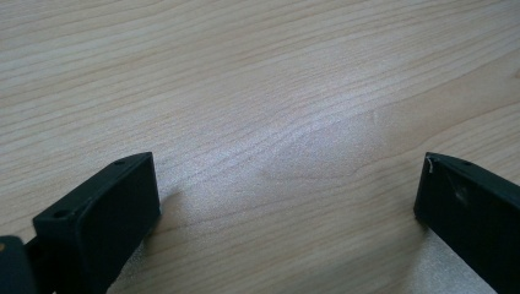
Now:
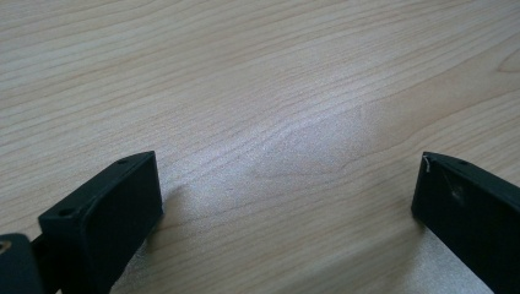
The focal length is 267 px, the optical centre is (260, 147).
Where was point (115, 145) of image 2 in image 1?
[126, 142]
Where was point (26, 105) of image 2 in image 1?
[39, 101]
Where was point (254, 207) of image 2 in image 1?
[264, 210]
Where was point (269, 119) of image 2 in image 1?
[280, 121]
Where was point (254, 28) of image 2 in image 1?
[267, 28]
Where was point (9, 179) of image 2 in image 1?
[21, 174]
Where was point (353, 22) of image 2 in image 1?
[367, 24]
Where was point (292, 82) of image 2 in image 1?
[304, 84]
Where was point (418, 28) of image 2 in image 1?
[434, 32]
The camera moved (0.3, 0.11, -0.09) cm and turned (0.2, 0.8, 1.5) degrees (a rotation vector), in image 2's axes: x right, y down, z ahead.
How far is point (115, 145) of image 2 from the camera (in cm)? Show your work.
In image 1: (126, 142)
Lens distortion: small
Corrected for the turn = (126, 142) rotated by (-0.2, -0.8, -1.5) degrees = (121, 146)
Parallax in x = 121 - 115 = 6 px, too small to triangulate
Depth by eye: about 10.9 cm
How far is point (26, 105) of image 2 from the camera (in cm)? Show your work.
In image 1: (39, 101)
Lens distortion: small
Corrected for the turn = (39, 101) rotated by (-0.2, -0.8, -1.5) degrees = (32, 107)
Parallax in x = 32 - 26 = 6 px, too small to triangulate
Depth by eye: about 11.7 cm
